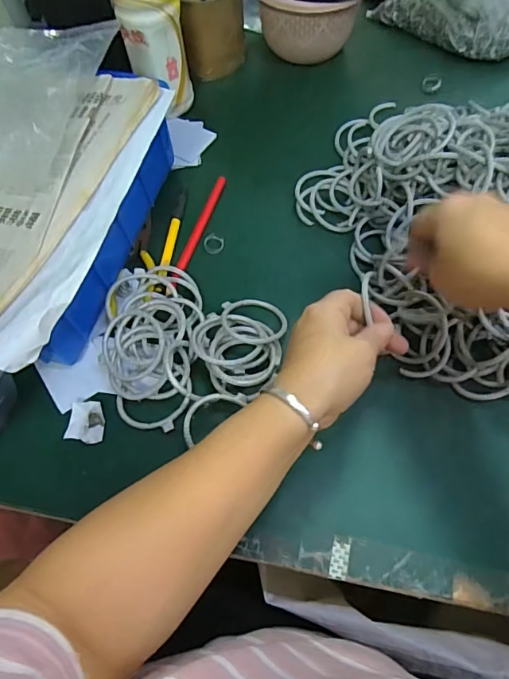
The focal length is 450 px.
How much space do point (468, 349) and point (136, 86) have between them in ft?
1.23

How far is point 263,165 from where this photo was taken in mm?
514

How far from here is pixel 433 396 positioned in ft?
1.26

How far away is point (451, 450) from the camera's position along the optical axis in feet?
1.18

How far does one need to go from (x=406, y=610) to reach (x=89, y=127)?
0.76m

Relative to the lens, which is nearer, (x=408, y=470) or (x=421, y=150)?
(x=408, y=470)

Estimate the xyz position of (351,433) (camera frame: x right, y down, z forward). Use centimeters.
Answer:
(8.2, 7.9, 37.6)

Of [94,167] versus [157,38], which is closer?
[94,167]

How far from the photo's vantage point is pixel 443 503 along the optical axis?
346 millimetres

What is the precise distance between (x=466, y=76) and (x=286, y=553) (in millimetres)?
610

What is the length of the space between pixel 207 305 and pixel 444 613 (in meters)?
0.57

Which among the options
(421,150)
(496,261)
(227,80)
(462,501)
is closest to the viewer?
(496,261)

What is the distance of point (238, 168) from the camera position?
51.4 cm

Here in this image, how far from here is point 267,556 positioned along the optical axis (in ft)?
1.09

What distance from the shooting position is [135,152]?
1.262 ft

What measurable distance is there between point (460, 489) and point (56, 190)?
0.40 meters

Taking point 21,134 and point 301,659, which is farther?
point 21,134

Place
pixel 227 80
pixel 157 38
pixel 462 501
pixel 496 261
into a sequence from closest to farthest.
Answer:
pixel 496 261 → pixel 462 501 → pixel 157 38 → pixel 227 80

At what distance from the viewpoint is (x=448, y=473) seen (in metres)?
0.35

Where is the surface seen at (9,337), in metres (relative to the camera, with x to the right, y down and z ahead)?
(-0.166, -0.001, 0.306)

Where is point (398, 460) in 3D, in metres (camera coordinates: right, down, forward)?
(0.116, 0.098, 0.362)

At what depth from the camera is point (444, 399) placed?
38.0 centimetres

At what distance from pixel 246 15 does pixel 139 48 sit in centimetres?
22.9
